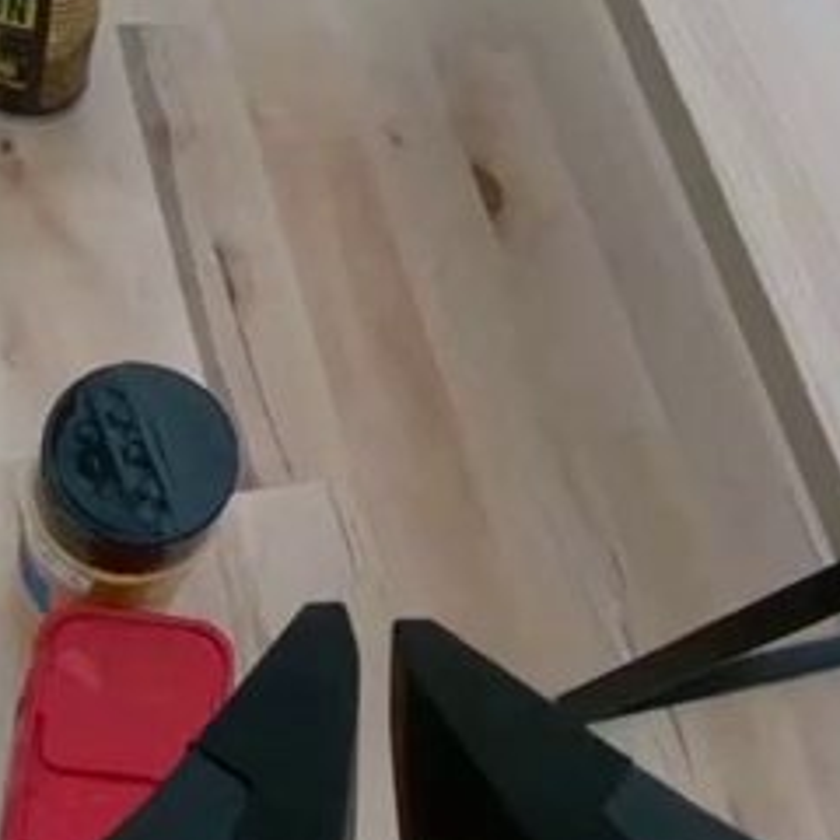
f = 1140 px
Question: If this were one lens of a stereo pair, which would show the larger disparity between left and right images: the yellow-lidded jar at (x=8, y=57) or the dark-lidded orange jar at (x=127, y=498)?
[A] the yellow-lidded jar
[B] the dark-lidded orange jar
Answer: [B] the dark-lidded orange jar

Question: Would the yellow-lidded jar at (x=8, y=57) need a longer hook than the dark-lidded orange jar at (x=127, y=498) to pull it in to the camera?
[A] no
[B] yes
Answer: [B] yes

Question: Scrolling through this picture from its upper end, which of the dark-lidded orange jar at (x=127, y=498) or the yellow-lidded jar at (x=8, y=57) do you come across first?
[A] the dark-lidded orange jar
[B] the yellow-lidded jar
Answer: [B] the yellow-lidded jar

